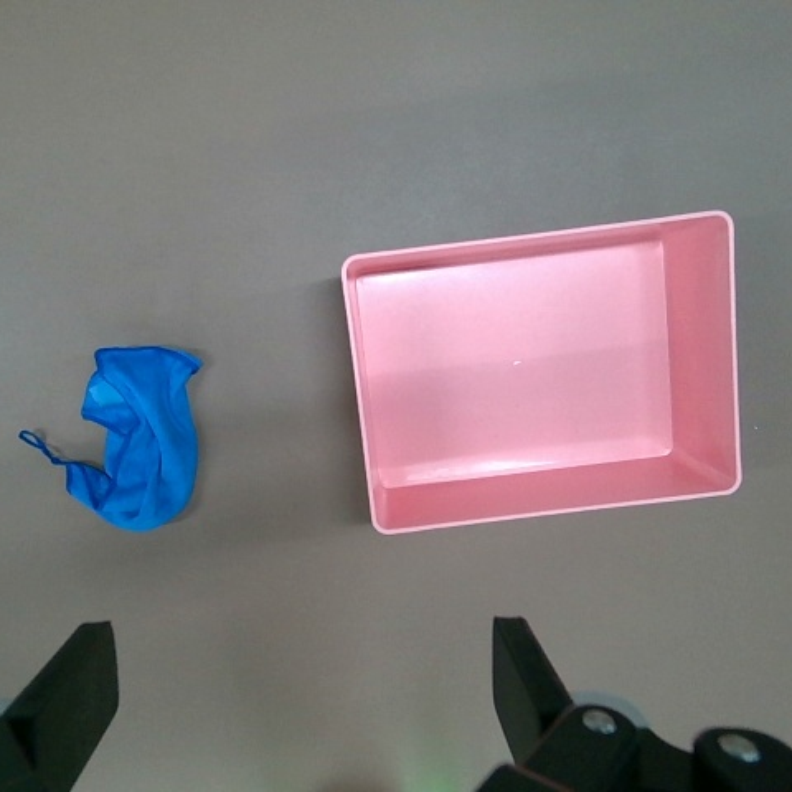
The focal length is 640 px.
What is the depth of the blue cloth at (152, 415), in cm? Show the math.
Actual span ≈ 18.8 cm
Edges: (75, 498), (201, 364)
Span in the image = √((201 - 75)² + (498 - 364)²) = 184 px
Distance from the camera = focal length × actual span / span in the image = 640 × 18.8 / 184 = 65.4 cm
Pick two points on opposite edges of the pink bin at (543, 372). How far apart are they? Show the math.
Actual span ≈ 33.3 cm
Edges: (358, 395), (735, 351)
Span in the image = √((735 - 358)² + (395 - 351)²) = 380 px
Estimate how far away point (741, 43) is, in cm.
58.0
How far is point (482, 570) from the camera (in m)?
0.666
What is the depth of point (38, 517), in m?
0.671
